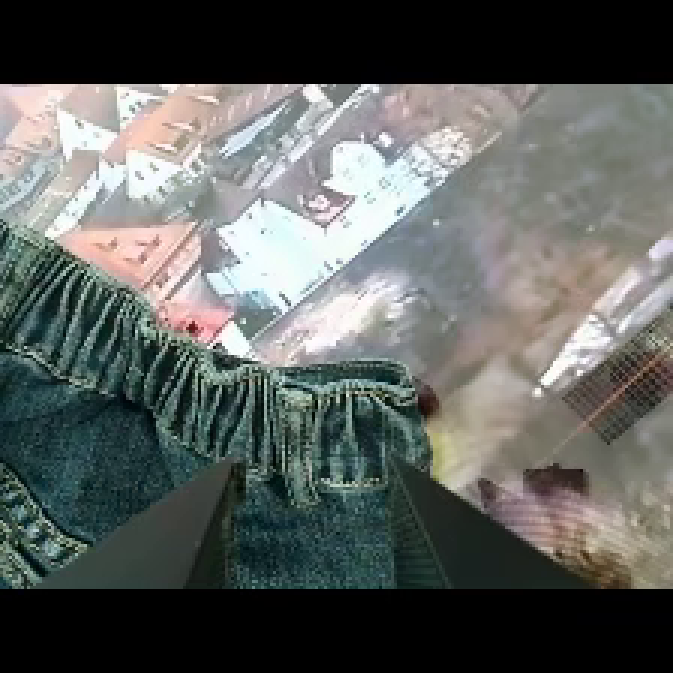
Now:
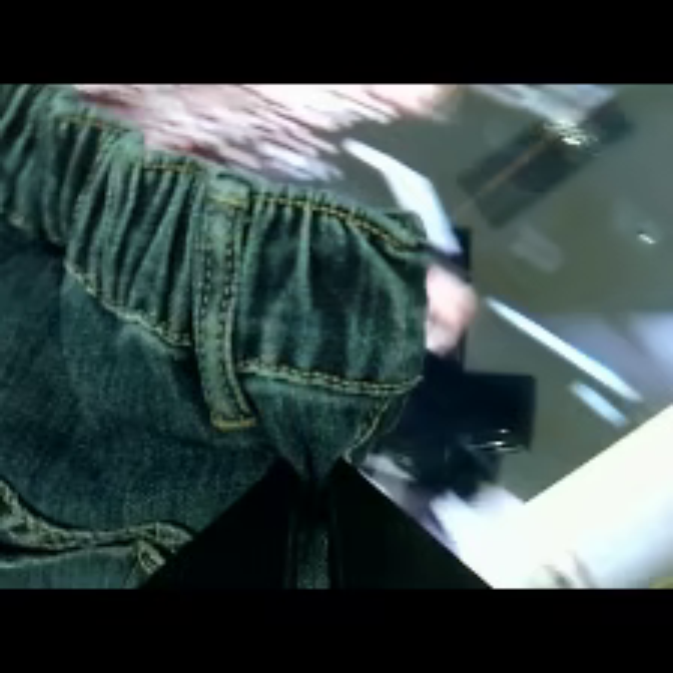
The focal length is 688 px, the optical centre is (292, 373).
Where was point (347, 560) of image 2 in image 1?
on the gripper
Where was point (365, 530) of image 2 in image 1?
on the gripper
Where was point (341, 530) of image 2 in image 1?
on the gripper
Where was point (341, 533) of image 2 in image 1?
on the gripper
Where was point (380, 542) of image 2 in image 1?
on the gripper
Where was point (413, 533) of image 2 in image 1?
on the gripper
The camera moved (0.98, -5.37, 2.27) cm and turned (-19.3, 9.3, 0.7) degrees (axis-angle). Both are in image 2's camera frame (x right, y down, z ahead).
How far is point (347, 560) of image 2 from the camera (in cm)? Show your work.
Match in image 1: it moves with the camera, so can't triangulate
Depth ≈ 11.0 cm
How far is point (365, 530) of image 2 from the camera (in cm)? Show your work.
Match in image 1: it moves with the camera, so can't triangulate
Depth ≈ 11.7 cm
